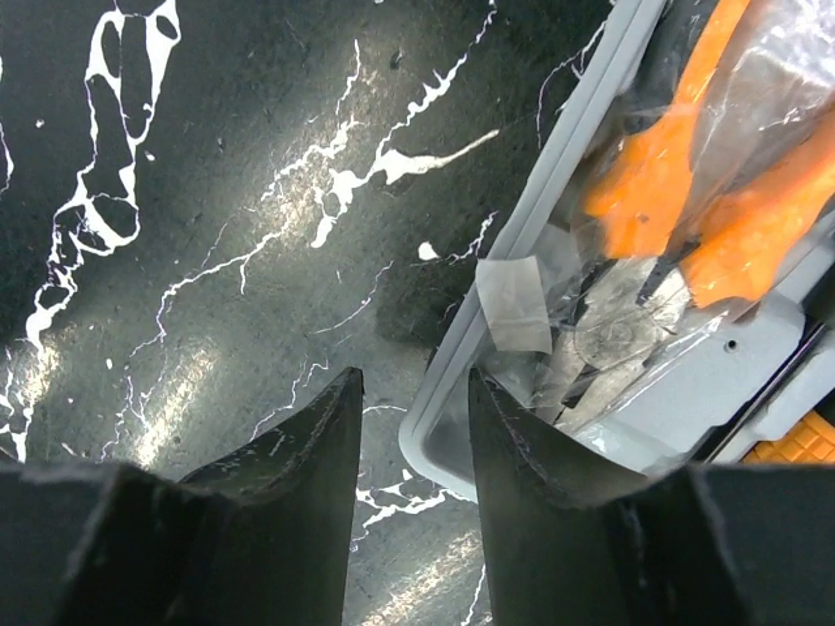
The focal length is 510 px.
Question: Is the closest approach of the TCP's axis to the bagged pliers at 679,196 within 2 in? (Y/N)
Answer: N

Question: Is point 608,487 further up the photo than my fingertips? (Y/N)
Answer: N.

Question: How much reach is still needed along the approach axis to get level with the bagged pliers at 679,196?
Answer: The forward offset of the bagged pliers at 679,196 from the gripper's fingertips along the approach axis is 1.0 cm.

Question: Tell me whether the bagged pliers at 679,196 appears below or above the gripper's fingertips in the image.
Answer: In the image, the bagged pliers at 679,196 is above the gripper's fingertips.

